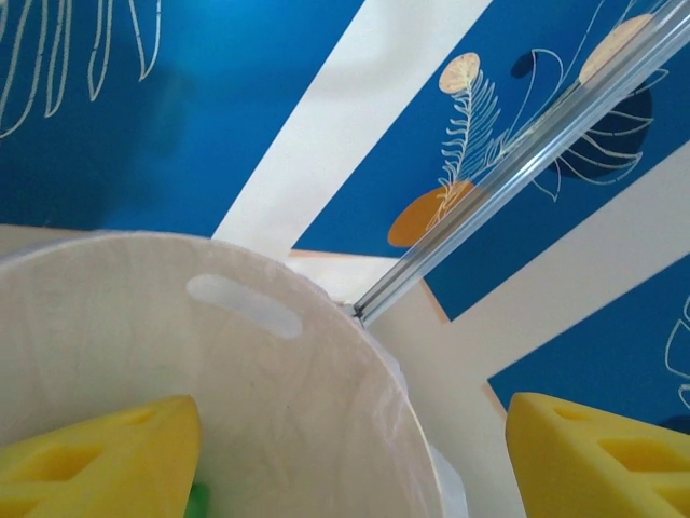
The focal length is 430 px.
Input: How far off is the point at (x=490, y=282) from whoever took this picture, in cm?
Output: 69.3
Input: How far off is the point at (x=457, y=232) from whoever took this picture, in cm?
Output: 71.4
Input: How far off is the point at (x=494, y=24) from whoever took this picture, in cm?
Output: 42.2
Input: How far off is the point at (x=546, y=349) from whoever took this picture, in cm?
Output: 62.9
